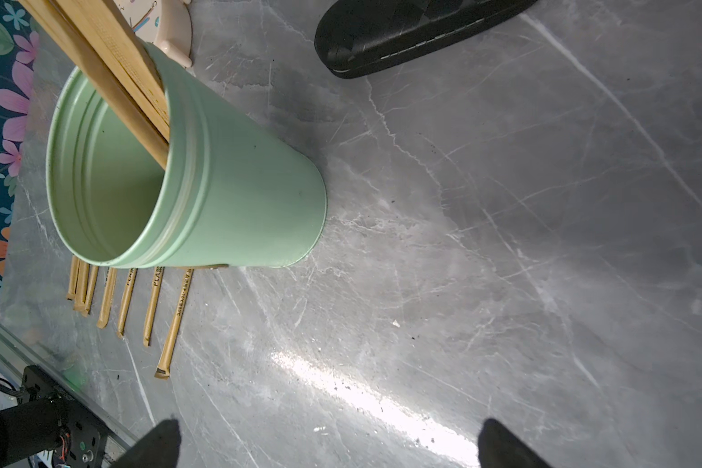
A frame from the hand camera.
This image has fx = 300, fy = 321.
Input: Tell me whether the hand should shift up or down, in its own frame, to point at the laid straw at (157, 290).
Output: down
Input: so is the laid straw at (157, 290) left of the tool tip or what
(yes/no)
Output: yes
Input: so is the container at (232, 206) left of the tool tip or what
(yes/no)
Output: yes
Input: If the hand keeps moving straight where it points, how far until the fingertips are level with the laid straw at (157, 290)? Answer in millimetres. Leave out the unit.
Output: 239
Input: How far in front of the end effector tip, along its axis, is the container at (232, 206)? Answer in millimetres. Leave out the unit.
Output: 96
